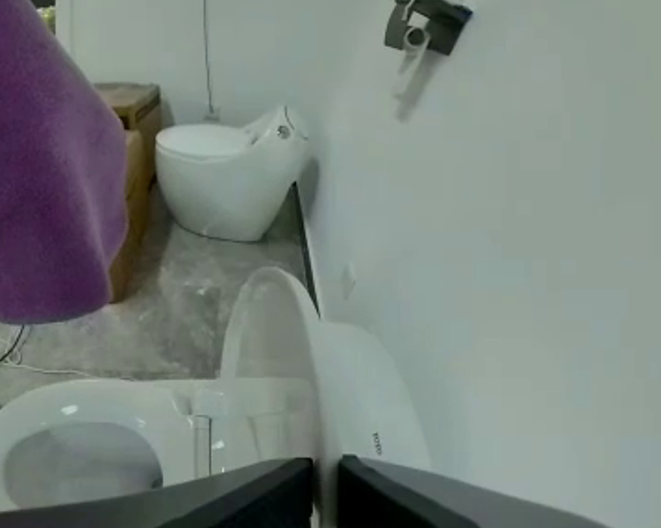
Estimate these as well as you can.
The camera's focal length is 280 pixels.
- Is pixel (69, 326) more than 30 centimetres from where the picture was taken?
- yes
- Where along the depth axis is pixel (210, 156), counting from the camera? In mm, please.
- around 1048 millimetres
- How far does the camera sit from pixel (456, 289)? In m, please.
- around 0.44 metres
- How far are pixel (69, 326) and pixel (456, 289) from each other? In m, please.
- around 1.21 metres
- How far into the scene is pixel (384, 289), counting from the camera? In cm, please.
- around 66 centimetres
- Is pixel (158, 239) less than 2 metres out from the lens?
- yes
